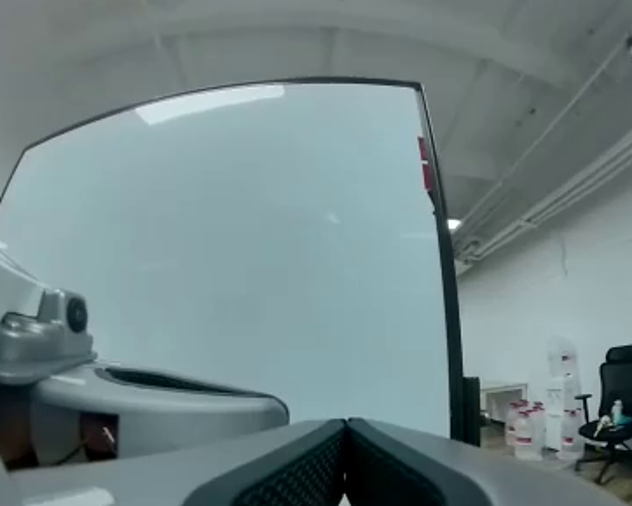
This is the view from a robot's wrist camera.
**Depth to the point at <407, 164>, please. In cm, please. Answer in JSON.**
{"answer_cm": 45.8}

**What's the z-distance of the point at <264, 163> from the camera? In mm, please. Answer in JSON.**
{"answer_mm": 490}

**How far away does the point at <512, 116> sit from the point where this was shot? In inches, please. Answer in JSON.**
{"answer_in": 105.0}

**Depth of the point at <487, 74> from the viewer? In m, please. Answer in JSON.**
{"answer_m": 2.356}

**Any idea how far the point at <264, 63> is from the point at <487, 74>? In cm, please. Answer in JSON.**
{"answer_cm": 250.0}

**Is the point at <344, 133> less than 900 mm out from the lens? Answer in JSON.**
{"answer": true}

